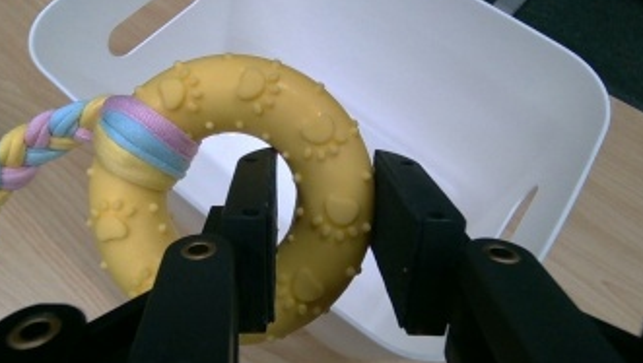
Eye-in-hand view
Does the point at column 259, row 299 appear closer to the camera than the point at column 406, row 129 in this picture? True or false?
true
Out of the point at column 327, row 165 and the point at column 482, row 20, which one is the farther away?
the point at column 482, row 20
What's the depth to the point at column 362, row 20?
11.5 inches
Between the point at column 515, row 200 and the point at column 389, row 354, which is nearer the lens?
the point at column 389, row 354
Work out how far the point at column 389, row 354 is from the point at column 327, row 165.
3.7 inches
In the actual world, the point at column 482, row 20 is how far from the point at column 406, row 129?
4.4 inches
